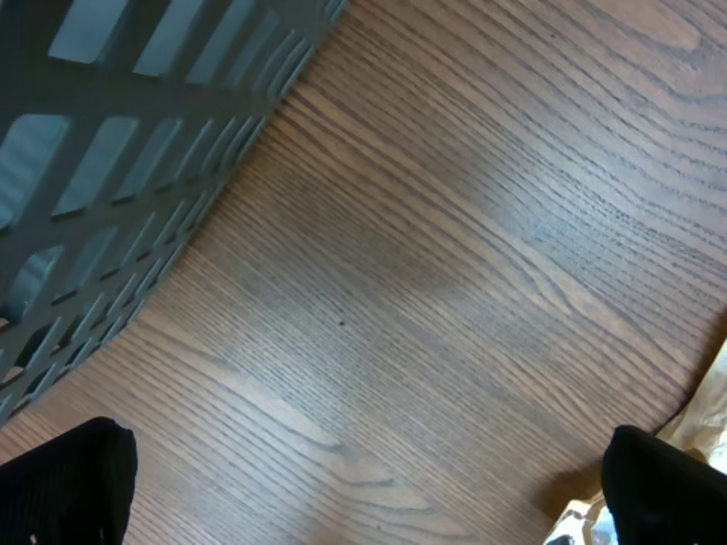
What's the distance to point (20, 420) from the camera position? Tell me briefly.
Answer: Point (20, 420) appears at a camera distance of 13.4 inches.
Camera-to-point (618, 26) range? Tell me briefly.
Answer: Point (618, 26) is at a depth of 9.0 inches.
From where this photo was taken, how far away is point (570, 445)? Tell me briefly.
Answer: Point (570, 445) is at a depth of 11.1 inches.
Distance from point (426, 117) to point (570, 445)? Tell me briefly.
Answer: Going straight from point (570, 445) to point (426, 117) covers 8.0 inches.
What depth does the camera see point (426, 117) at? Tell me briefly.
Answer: Relative to the camera, point (426, 117) sits at a depth of 9.9 inches.
